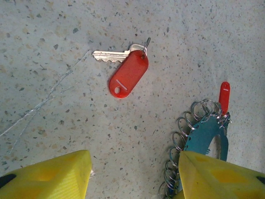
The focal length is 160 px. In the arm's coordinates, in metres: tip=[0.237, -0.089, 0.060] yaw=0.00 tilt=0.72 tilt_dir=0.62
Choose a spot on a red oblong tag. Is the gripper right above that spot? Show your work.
Red oblong tag: at (129, 74)
Where the gripper would land: (99, 136)
Error right in the picture ≈ 0.026 m
Error up in the picture ≈ 0.052 m
Picture right, in the arm's axes = (cos(yaw), sin(yaw)) = (cos(0.00), sin(0.00)) = (1.000, 0.000)
Picture up, in the arm's axes = (-sin(yaw), cos(yaw)) = (0.000, 1.000)
Move = error right × picture right + error up × picture up = 0.026 × (1.000, 0.000) + 0.052 × (0.000, 1.000) = (0.026, 0.052) m
New position = tip + move = (0.237, -0.089) + (0.026, 0.052) = (0.263, -0.037) m
Length of the move = √(0.026² + 0.052²) = 0.058 m
Lined up (within 0.02 m)? 0.058 ≥ 0.02, so no
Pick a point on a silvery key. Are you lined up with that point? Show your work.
Silvery key: at (108, 56)
Where the gripper would land: (99, 136)
Error right in the picture ≈ 0.008 m
Error up in the picture ≈ 0.066 m
Picture right, in the arm's axes = (cos(yaw), sin(yaw)) = (cos(0.00), sin(0.00)) = (1.000, 0.000)
Picture up, in the arm's axes = (-sin(yaw), cos(yaw)) = (0.000, 1.000)
Move = error right × picture right + error up × picture up = 0.008 × (1.000, 0.000) + 0.066 × (0.000, 1.000) = (0.008, 0.066) m
New position = tip + move = (0.237, -0.089) + (0.008, 0.066) = (0.245, -0.023) m
Length of the move = √(0.008² + 0.066²) = 0.066 m
Lined up (within 0.02 m)? 0.066 ≥ 0.02, so no
